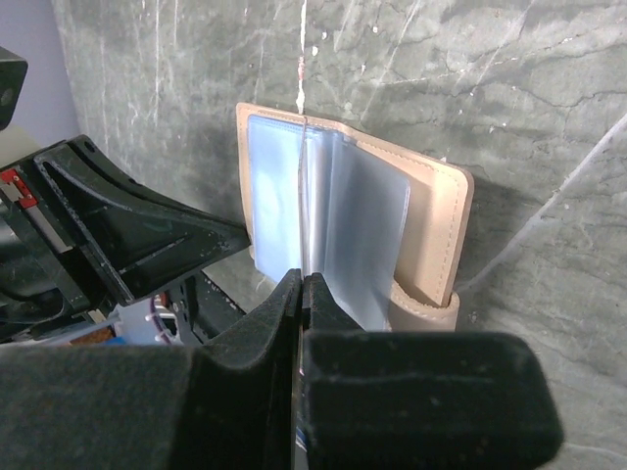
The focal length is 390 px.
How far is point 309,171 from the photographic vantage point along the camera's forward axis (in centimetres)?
18.2

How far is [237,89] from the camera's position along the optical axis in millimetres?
230

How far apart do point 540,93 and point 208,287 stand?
0.991ft

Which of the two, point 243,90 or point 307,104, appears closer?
point 307,104

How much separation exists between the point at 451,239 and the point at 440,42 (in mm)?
68

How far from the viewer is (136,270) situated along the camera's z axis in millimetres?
238

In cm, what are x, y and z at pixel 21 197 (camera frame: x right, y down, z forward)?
(-15.2, -1.8, 19.3)

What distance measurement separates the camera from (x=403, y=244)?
152 mm

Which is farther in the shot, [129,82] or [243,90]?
[129,82]

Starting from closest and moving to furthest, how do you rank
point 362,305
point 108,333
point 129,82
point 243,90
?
point 362,305 < point 243,90 < point 129,82 < point 108,333

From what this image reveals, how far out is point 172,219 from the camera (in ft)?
0.771

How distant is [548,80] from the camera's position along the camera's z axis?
0.362 ft

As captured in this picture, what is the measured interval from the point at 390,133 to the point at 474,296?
72 mm

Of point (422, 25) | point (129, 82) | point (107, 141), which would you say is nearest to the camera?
point (422, 25)

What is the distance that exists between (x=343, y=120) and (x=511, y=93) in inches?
2.92

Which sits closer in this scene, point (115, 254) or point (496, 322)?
point (496, 322)

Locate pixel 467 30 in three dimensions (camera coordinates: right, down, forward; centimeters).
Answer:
(4.7, -6.5, 12.3)

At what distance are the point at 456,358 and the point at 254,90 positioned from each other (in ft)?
0.696

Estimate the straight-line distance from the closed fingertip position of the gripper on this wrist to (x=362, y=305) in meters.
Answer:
0.038

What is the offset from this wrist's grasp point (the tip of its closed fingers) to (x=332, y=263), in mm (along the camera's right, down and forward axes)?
(9, -1, 47)

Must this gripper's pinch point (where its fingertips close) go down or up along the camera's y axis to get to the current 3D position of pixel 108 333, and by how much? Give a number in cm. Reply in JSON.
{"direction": "down", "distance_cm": 20.4}

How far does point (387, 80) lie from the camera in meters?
0.151

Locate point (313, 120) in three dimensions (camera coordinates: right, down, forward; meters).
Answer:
(-0.003, -0.054, 0.185)

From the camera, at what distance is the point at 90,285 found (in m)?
0.224

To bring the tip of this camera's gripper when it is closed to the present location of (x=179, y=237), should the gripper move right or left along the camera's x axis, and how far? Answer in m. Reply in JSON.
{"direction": "left", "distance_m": 0.086}

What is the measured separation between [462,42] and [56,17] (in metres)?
0.577

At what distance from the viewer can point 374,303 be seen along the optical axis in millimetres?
167
